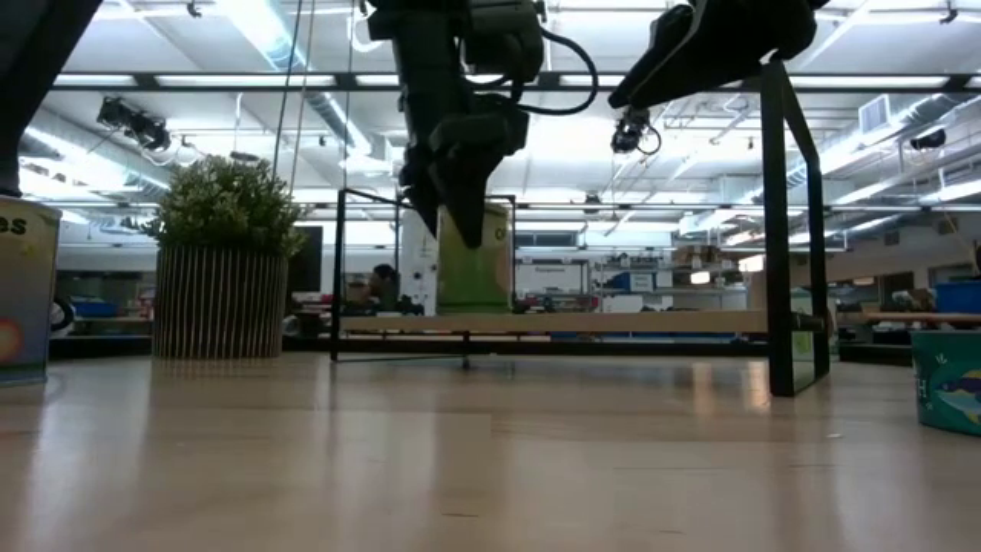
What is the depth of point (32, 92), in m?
0.403
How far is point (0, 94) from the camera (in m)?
0.379
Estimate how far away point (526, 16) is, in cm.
44.2
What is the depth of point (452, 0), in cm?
44.3
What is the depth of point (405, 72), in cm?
43.5
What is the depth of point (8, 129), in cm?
39.7
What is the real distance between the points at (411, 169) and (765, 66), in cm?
31.5
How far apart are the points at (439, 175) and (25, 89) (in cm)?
33.6
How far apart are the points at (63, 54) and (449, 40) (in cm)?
32.0
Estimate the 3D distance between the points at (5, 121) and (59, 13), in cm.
9.6
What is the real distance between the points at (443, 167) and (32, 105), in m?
0.342
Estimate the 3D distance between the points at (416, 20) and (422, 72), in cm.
4.4
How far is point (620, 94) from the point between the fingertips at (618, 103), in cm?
3.9
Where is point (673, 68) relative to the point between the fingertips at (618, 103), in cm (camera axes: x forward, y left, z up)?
-5.6, -2.2, 0.4
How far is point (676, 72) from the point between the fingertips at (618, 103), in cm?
6.1
